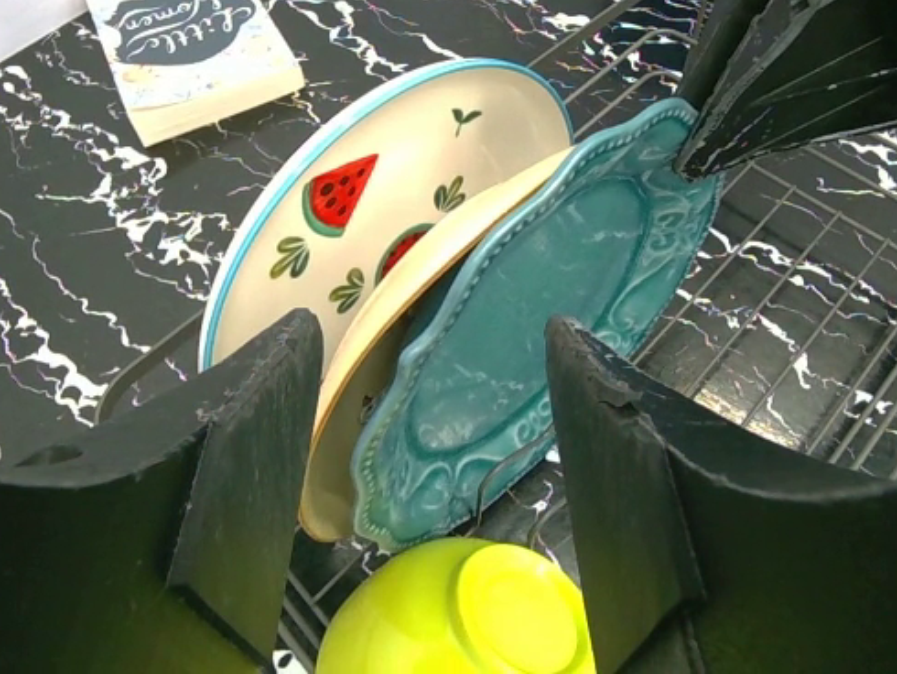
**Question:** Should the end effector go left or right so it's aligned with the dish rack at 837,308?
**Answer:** right

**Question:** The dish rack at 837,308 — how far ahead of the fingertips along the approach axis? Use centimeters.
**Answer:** 15.9 cm

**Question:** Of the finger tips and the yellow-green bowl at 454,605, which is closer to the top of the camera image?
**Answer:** the finger tips

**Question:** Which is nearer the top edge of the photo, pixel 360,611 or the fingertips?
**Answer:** the fingertips

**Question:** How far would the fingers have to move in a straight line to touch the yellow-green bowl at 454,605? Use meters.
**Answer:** 0.131 m

